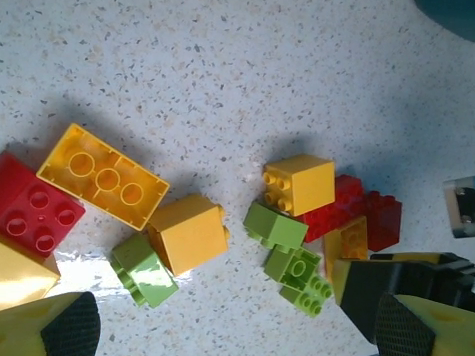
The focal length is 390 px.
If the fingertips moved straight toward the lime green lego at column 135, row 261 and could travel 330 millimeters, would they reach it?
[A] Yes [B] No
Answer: [A]
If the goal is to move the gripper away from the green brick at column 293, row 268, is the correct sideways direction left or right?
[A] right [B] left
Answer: [B]
